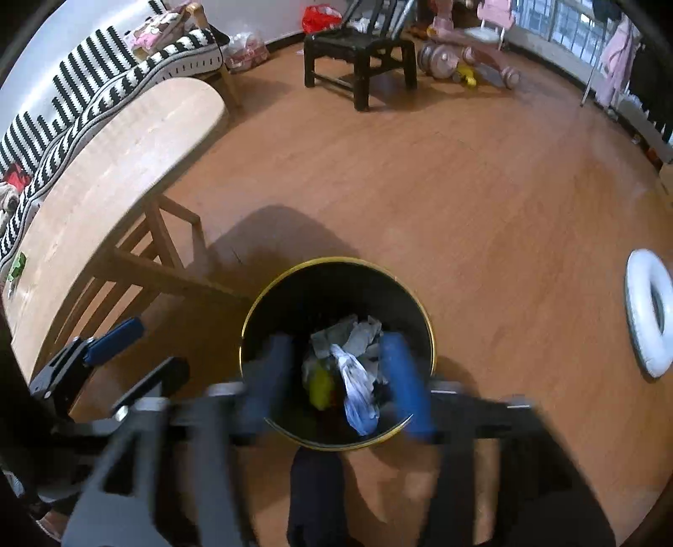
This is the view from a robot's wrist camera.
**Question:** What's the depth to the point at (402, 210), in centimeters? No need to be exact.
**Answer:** The depth is 66 centimeters.

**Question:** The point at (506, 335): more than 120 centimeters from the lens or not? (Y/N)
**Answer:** N

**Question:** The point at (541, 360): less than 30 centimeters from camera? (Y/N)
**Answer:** N

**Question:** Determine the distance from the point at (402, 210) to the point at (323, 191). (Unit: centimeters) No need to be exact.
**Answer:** Roughly 23 centimeters in a straight line.

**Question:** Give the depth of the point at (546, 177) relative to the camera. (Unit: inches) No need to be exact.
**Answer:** 26 inches, roughly.

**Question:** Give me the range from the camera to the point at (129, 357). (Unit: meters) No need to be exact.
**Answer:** It's about 0.58 meters away.

